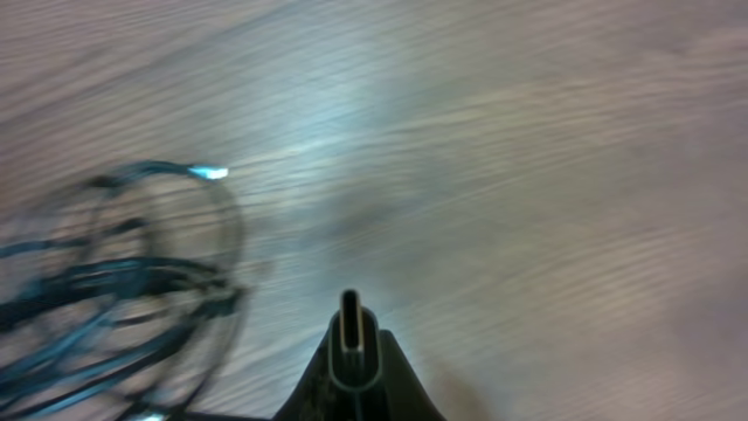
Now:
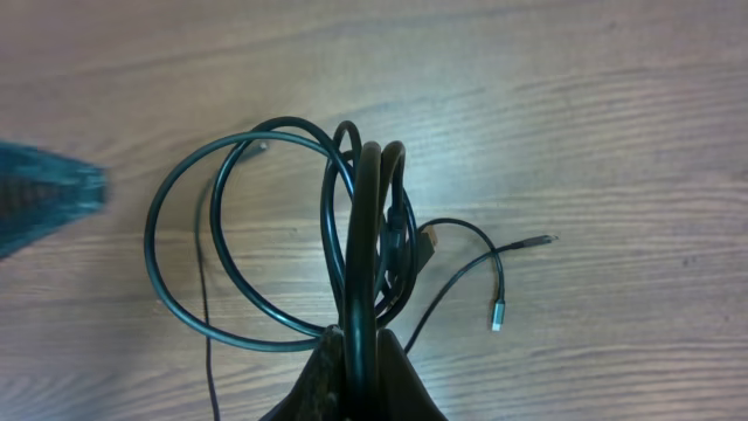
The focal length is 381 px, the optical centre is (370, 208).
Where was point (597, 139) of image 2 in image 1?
[538, 26]
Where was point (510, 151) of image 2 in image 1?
[446, 51]
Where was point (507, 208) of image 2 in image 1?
[453, 120]
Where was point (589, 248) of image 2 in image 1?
[542, 151]
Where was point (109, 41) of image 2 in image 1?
out of view
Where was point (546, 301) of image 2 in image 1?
[506, 216]
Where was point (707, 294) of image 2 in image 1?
[652, 178]
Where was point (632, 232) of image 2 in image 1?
[582, 126]
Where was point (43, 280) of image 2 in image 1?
out of view
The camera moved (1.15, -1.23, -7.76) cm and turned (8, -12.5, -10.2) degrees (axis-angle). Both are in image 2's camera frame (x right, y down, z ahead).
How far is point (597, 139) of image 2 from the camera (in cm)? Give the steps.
Match in image 1: (538, 26)
Lens distortion: small
With the camera's turn undone = (538, 26) rotated by (-8, 12.5, 10.2) degrees = (666, 110)
Disparity in x = 666 - 597 = 69 px
Pixels from centre = 666 - 370 = 296 px
Depth = (focal length × move right - pixels from centre × move ahead) / disparity = (381 × 1.15 - 296 × (-7.76)) / 69 = (438.15 - (-2296.96)) / 69 = 2735.11 / 69 = 39.6 cm
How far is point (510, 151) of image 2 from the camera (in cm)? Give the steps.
Match in image 1: (446, 51)
Lens distortion: small
With the camera's turn undone = (446, 51) rotated by (-8, 12.5, 10.2) degrees = (555, 124)
Disparity in x = 555 - 510 = 45 px
Pixels from centre = 555 - 370 = 185 px
Depth = (focal length × move right - pixels from centre × move ahead) / disparity = (381 × 1.15 - 185 × (-7.76)) / 45 = (438.15 - (-1435.6)) / 45 = 1873.75 / 45 = 41.6 cm
